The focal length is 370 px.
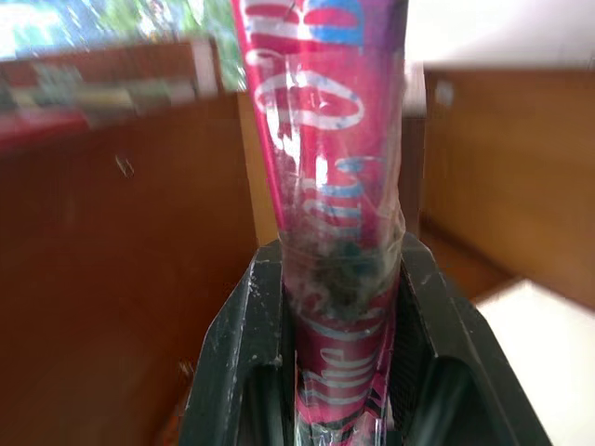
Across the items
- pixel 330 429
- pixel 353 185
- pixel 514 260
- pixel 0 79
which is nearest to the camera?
pixel 353 185

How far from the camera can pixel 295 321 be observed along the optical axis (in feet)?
0.218

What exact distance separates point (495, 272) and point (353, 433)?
0.283m

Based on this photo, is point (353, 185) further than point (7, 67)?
No

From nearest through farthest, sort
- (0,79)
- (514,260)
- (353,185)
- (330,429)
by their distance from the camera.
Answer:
(353,185) < (330,429) < (0,79) < (514,260)

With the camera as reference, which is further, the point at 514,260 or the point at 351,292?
the point at 514,260

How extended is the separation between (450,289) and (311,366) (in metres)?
0.029

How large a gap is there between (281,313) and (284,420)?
18 millimetres

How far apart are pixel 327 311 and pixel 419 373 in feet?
0.060

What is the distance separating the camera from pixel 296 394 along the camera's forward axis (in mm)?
72

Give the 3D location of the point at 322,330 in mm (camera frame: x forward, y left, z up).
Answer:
(63, -4, -18)

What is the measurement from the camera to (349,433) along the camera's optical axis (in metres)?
0.077

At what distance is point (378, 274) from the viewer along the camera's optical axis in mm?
60

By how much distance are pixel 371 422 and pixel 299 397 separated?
17 mm

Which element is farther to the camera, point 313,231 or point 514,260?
point 514,260

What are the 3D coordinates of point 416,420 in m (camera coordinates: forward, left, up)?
(0.065, -0.021, -0.035)

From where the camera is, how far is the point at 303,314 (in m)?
0.064

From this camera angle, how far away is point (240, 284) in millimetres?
70

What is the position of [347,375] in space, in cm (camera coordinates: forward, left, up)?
(6.7, -0.9, -2.8)

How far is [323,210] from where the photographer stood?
0.183 feet

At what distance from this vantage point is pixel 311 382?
0.229 feet

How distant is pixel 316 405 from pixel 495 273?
292 millimetres

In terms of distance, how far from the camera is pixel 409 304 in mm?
65
